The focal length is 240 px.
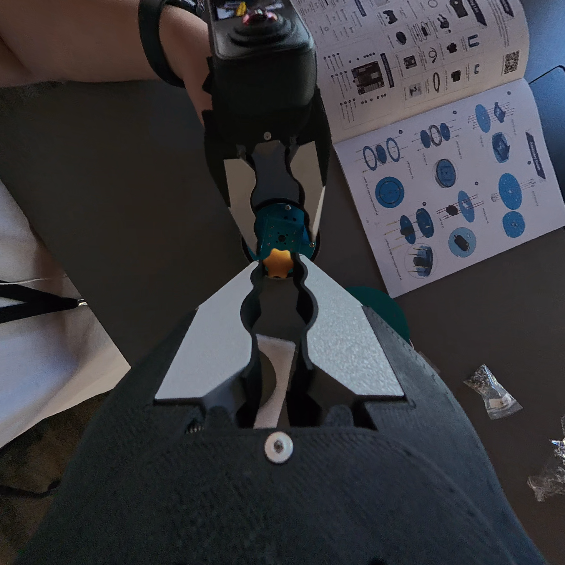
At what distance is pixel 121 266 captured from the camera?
27.5cm

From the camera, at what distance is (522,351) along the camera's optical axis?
0.329 m

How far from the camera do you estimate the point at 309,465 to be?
4.8cm

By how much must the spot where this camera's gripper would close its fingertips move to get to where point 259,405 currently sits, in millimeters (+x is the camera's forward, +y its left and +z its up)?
(140, 27, -165)

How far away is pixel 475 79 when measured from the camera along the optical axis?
1.009ft

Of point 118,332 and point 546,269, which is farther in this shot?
point 546,269

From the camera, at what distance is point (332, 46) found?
0.935 ft

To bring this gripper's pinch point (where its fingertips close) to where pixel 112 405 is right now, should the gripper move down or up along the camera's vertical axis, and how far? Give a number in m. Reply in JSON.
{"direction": "down", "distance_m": 0.045}

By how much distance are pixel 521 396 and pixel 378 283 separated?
10.29 inches

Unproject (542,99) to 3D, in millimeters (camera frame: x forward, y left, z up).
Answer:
(326, -357, 252)

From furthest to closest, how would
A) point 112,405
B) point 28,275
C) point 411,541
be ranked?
point 28,275 → point 112,405 → point 411,541

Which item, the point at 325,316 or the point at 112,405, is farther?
the point at 325,316

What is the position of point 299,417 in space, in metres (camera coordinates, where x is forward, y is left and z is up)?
(0.297, -0.021, -0.169)

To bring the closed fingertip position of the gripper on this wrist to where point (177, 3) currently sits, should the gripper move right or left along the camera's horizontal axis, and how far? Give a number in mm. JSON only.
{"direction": "left", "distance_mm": 83}

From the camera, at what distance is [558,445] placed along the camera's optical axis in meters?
0.334

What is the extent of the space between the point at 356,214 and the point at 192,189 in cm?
20.5

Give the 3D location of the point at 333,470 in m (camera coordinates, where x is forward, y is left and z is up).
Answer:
(0.047, -0.010, -0.037)

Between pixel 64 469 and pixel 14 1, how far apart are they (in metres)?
2.034

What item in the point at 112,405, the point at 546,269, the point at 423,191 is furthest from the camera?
the point at 546,269

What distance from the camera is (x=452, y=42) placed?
0.962ft

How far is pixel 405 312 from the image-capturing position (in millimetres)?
312

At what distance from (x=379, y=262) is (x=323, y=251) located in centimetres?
7.5

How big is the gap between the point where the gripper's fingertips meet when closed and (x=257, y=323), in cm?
15.5

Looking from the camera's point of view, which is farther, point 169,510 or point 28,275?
point 28,275

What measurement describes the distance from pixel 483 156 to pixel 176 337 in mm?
430

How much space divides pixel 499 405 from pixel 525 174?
0.310 m

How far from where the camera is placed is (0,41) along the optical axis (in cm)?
21.8
